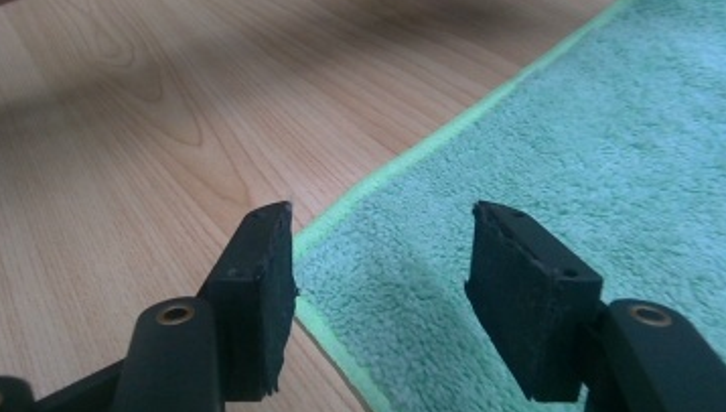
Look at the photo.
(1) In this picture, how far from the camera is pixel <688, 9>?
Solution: roughly 21.4 cm
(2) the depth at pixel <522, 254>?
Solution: roughly 8.1 cm
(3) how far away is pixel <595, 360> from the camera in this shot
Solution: roughly 7.0 cm
